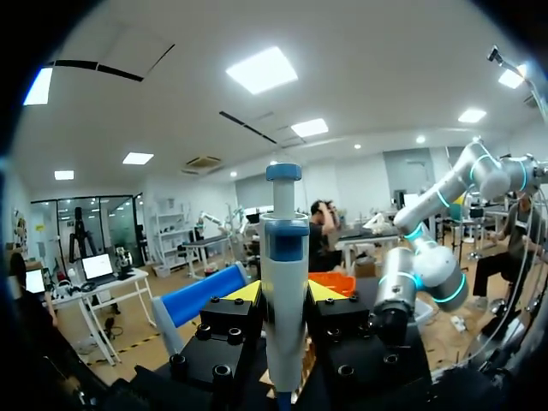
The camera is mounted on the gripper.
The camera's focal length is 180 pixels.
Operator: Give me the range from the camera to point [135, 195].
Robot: 4.22 m
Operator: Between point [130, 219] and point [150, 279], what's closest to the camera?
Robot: Point [150, 279]
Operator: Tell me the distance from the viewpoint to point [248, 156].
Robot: 4.37 m
